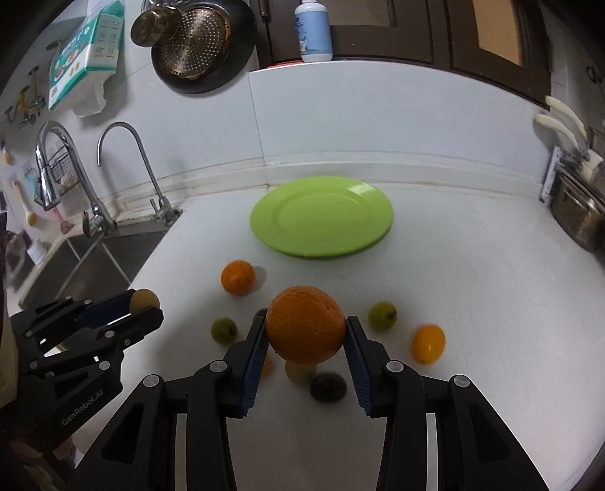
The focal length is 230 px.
Query: I need to know if point (478, 227) is closer than 14cm to the camera. Answer in JSON.
Result: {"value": false}
Query: I need to know if point (412, 172) is closer than 100cm to the camera. Answer in JSON.
Result: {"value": true}
Query: I need to know if the brown fruit at (145, 299) is closer than 27cm to the camera. Answer in JSON.
Result: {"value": true}
Query: I need to know if the bare green plate at (321, 216) is closer than 10cm to the camera. Answer in JSON.
Result: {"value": false}
Query: I need to know if point (231, 360) is closer than 14cm to the camera. Answer in JSON.
Result: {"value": true}
Query: I need to know if point (330, 102) is closer than 20cm to the camera. Answer in JSON.
Result: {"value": false}
Query: Tell me the distance from the viewpoint to point (410, 213). In centimeters, please. Answer in JSON.
Result: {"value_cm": 34.6}
